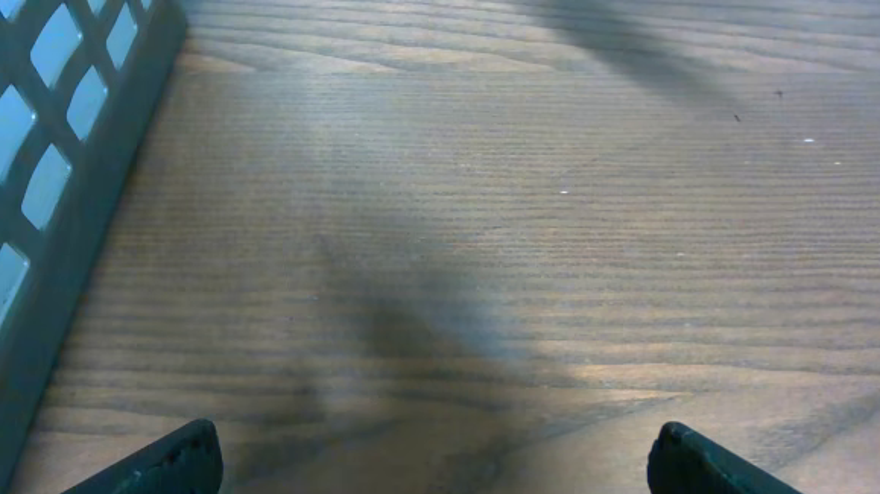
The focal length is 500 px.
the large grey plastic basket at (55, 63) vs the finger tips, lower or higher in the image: higher
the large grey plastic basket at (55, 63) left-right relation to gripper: left
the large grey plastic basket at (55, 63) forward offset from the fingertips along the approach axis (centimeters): 9
